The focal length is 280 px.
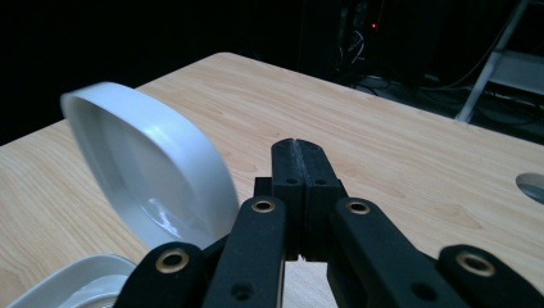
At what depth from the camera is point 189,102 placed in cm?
43.2

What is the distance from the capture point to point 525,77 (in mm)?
1255

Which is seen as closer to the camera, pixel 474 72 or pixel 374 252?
pixel 374 252

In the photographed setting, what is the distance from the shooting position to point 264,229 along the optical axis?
0.065 meters

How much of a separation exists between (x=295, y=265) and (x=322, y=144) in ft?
0.533

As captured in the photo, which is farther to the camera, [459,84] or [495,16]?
[459,84]

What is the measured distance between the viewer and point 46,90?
73.0 cm

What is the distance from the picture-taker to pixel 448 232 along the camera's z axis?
9.78 inches

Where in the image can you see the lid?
(148, 173)

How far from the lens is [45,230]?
0.857 feet

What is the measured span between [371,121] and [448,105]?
1.552m

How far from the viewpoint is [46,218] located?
0.271 meters

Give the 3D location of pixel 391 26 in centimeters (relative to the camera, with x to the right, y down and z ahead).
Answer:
(63.3, -67.0, 145.8)

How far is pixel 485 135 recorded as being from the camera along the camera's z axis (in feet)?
1.155

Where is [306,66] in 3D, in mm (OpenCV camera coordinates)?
(189, -479, 1526)

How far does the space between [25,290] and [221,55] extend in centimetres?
47.3

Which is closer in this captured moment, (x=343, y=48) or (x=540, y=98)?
(x=540, y=98)

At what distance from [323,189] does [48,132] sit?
443 millimetres
